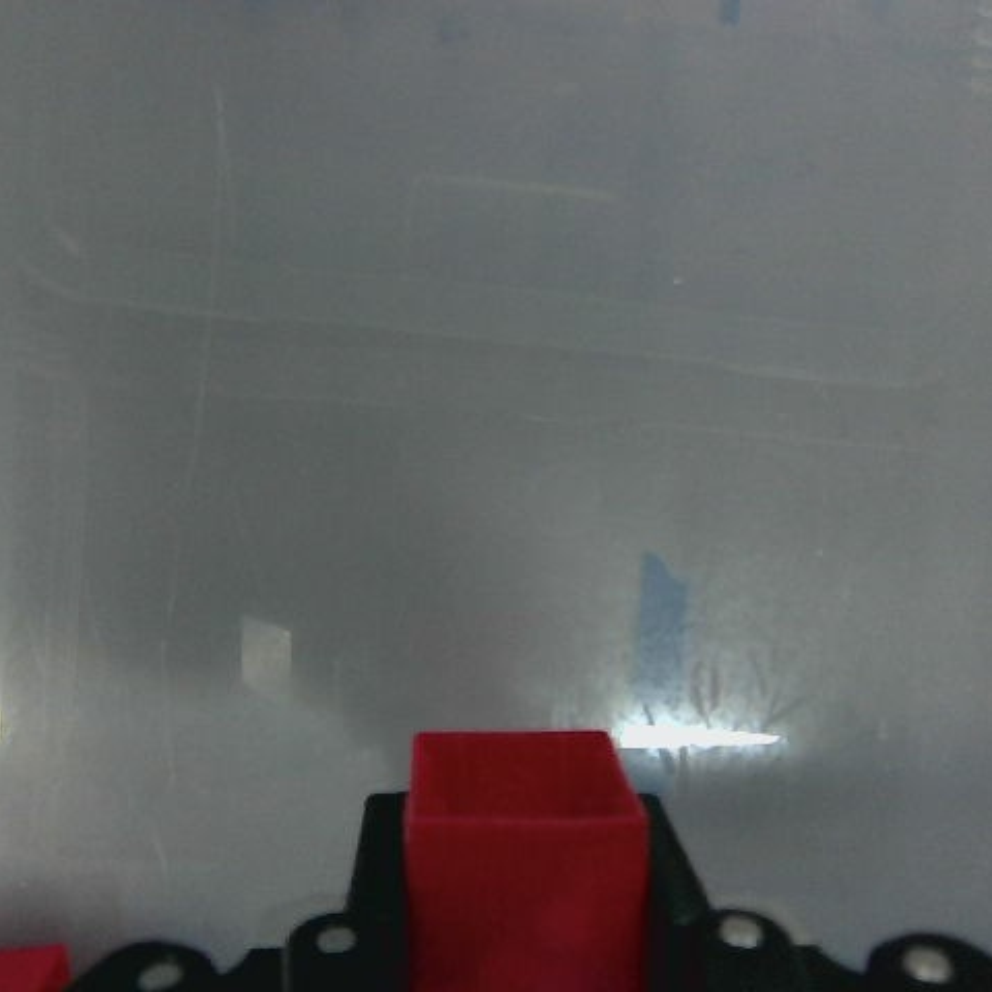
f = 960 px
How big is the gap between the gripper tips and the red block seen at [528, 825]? approx 3.7 centimeters
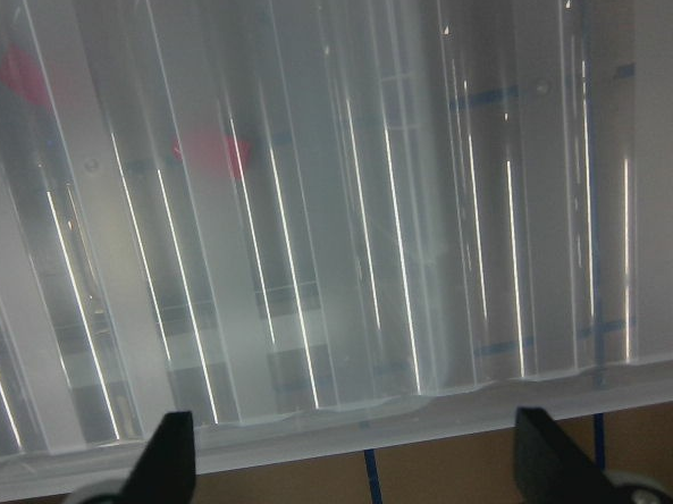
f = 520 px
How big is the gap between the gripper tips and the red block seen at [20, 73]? approx 24.9 centimeters
